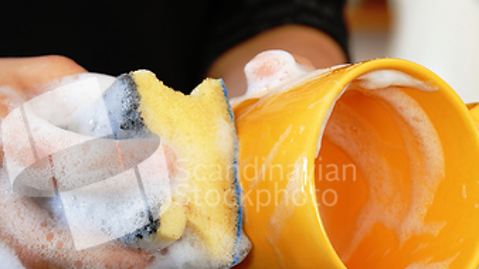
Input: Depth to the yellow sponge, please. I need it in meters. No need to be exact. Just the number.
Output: 0.22
